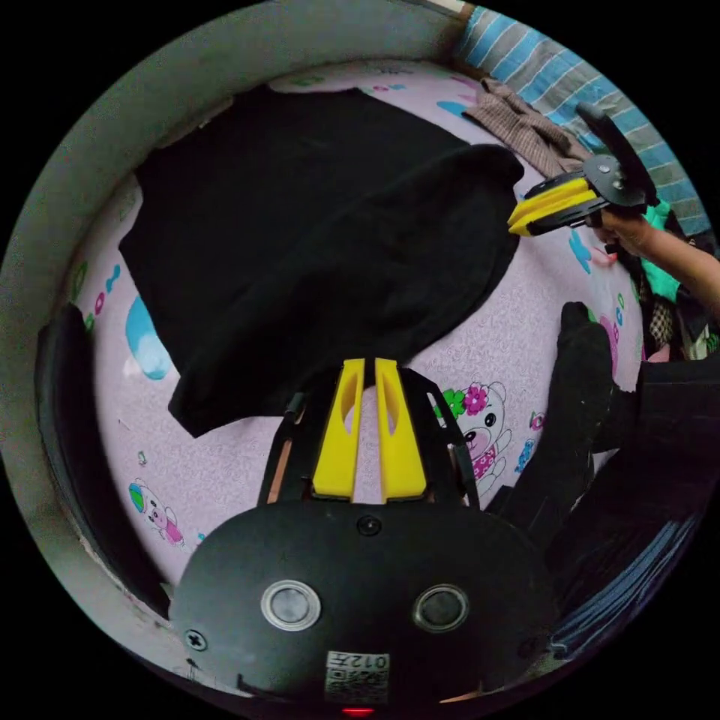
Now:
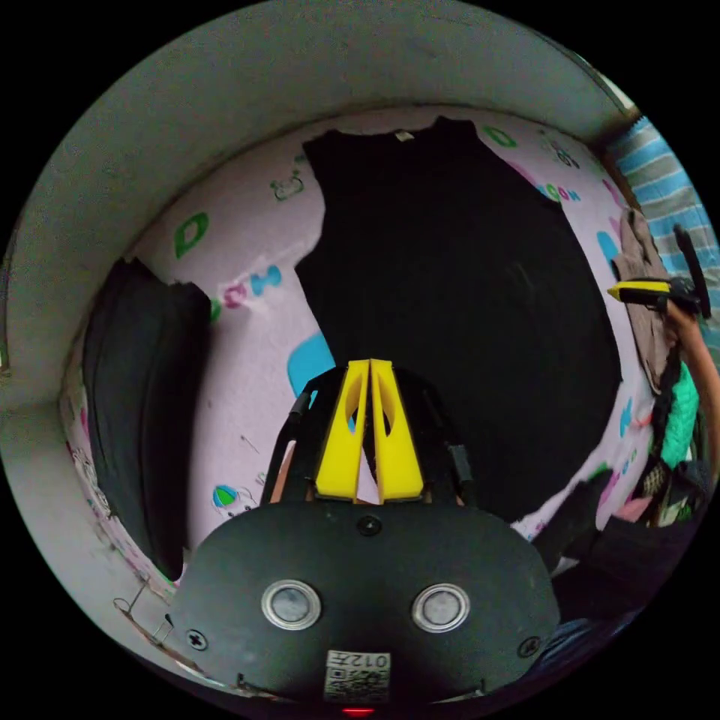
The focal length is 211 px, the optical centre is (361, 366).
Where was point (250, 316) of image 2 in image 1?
[106, 311]
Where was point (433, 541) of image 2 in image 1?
on the gripper
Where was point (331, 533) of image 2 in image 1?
on the gripper
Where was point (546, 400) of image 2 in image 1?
[404, 231]
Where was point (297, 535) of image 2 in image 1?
on the gripper
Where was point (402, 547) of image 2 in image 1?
on the gripper
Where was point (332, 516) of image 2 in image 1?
on the gripper
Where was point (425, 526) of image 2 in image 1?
on the gripper
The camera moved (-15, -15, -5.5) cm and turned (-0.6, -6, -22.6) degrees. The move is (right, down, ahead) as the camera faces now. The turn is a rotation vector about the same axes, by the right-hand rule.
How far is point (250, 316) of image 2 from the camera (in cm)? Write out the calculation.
In image 1: (106, 311)
Lens distortion: too large to triangulate
Depth: about 24.1 cm
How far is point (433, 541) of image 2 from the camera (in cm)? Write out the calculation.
In image 1: it moves with the camera, so can't triangulate
Depth: about 4.2 cm
